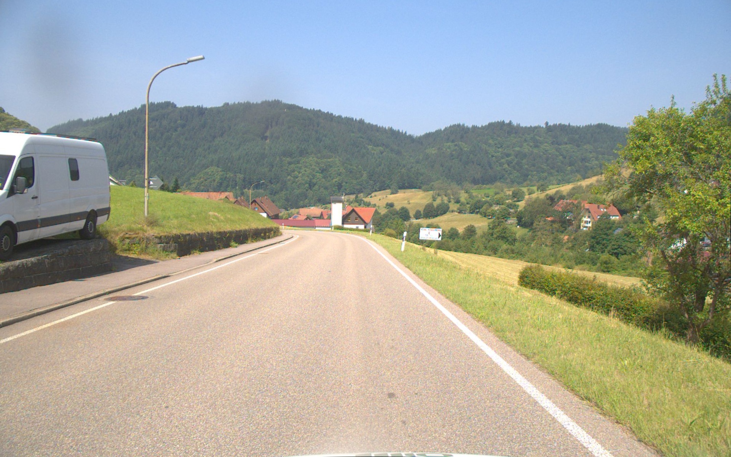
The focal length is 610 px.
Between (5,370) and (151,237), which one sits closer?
(5,370)

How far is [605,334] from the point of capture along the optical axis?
310 inches

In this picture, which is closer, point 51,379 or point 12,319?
point 51,379

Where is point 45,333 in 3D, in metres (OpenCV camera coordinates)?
(-4.60, 1.46, 8.68)

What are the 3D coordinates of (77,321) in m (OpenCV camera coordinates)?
(-4.56, 1.43, 9.54)

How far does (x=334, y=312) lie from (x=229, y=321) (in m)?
1.86

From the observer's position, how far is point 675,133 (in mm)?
19260

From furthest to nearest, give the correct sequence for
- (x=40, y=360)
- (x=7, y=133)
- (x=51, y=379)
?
(x=7, y=133) → (x=40, y=360) → (x=51, y=379)

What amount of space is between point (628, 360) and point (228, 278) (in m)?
12.1

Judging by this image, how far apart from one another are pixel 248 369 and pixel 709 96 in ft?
61.4

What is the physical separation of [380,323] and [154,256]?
48.0 feet

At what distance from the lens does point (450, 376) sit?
6263mm

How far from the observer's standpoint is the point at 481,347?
24.8ft

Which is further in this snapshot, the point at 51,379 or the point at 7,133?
the point at 7,133

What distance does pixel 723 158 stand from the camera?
17887 mm

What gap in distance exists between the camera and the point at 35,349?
744cm

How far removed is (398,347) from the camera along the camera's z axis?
7650 millimetres

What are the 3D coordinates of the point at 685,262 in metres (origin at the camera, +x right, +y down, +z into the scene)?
(9.80, 1.13, 19.21)

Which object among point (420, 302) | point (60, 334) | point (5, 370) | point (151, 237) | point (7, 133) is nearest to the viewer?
point (5, 370)

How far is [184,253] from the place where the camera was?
2463cm

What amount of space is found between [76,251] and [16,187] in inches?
104

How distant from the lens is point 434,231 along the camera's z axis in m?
39.6

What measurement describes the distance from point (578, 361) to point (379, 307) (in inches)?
201
